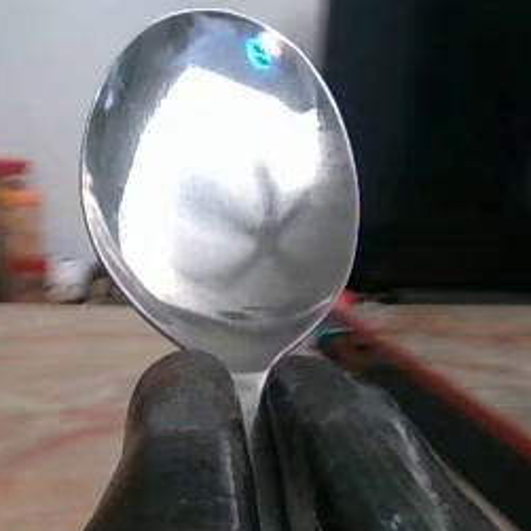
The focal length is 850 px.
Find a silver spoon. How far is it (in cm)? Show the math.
Location: (218, 182)
Edge pixels: (112, 65), (333, 302)
Span in pixels = sqrt((333 - 112)**2 + (302 - 65)**2) = 324 px
True span ~ 4.7 cm
Depth = focal length * true span / span in pixels = 850 * 4.7 / 324 = 12.3 cm
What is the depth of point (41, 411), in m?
0.663
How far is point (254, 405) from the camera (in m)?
0.094
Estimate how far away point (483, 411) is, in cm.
74.4
